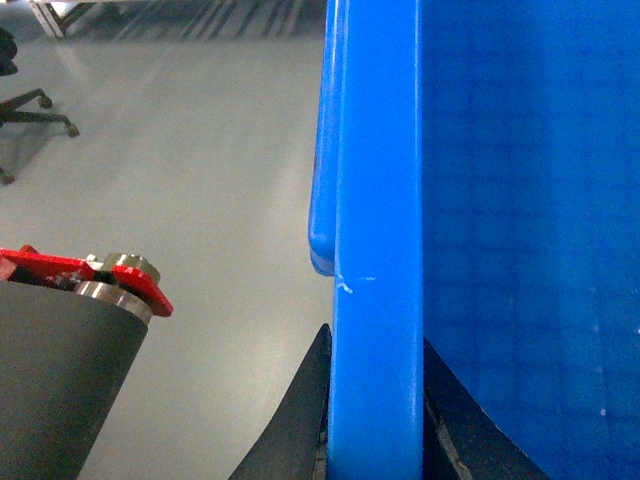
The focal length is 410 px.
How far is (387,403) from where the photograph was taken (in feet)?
0.209

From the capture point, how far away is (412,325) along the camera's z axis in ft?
0.220

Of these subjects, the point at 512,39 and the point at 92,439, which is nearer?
the point at 512,39

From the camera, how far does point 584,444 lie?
0.194 metres

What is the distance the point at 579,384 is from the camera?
0.659 ft

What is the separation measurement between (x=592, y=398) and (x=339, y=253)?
0.196 meters

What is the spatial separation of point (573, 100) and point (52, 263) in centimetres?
50.8

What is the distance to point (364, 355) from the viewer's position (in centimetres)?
6.6

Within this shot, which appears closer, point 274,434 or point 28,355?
point 274,434

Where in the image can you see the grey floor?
(200, 199)

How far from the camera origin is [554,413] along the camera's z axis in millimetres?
198

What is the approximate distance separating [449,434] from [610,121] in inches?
9.44

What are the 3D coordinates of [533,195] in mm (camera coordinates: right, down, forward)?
(114, -30, 226)

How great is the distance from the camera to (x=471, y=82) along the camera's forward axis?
24.4cm

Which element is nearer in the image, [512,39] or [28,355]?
[512,39]

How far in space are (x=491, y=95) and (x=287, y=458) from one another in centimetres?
24.1

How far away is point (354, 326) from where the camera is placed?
6.8 centimetres

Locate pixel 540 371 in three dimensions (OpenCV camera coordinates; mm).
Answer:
(106, 62, 204)
